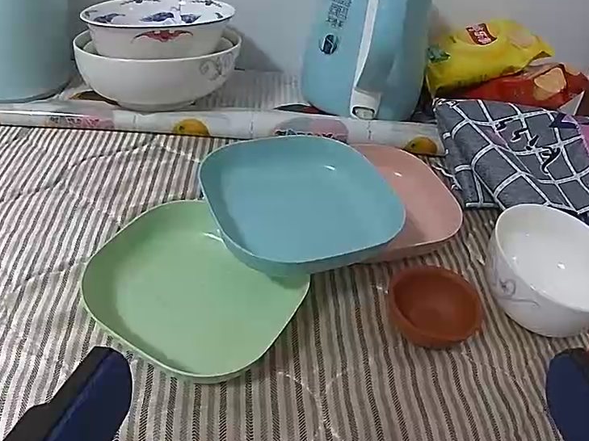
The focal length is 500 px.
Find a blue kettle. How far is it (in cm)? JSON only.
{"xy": [363, 58], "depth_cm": 50.3}
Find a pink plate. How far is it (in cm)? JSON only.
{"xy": [435, 215], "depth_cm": 44.4}
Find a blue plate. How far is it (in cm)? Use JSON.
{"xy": [296, 204], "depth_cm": 38.7}
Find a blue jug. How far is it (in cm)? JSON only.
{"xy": [18, 29], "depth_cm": 44.3}
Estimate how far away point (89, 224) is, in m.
0.375
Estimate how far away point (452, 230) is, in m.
0.422
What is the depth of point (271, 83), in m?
0.627
